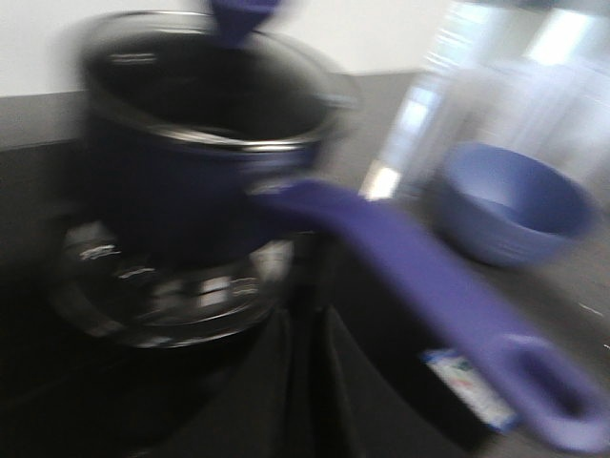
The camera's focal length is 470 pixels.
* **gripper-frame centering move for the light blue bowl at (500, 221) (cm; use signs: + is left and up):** (-16.1, -7.0)
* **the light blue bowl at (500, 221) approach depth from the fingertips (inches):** 10.0
